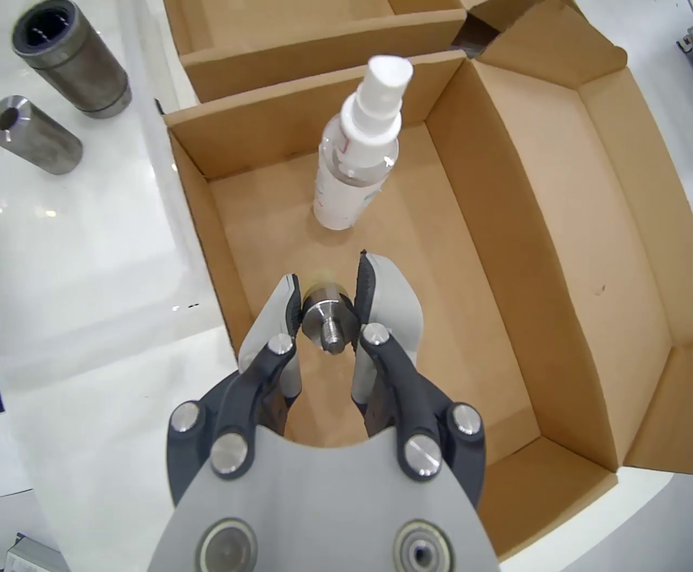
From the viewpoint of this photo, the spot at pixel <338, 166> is 12.6 centimetres away.
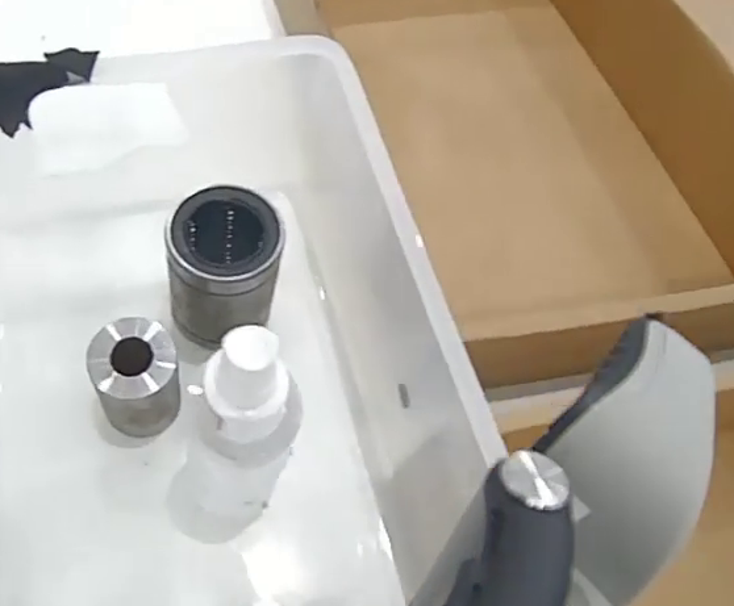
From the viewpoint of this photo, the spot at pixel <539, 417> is 25.0 centimetres away.
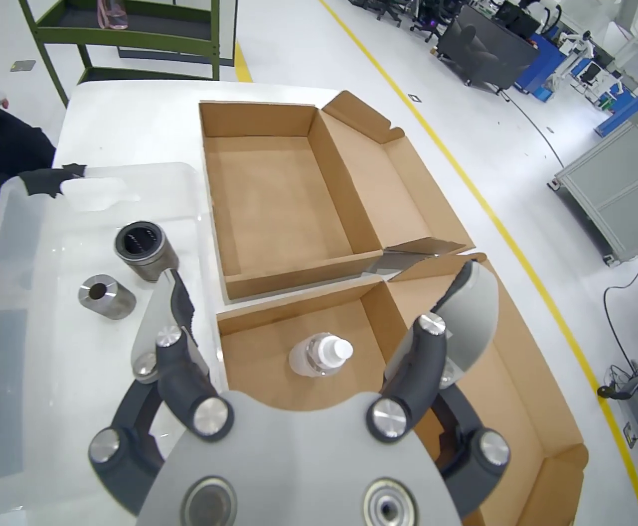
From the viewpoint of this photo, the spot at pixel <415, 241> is 31.5 centimetres away.
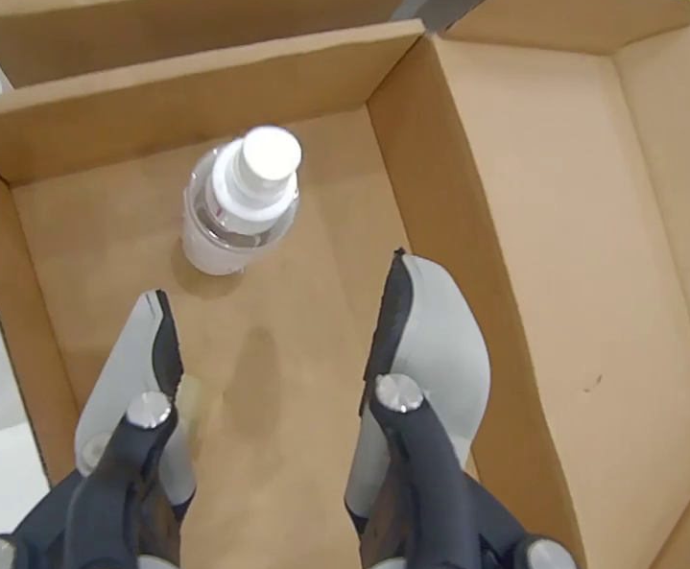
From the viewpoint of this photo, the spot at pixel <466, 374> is 10.1 centimetres away.
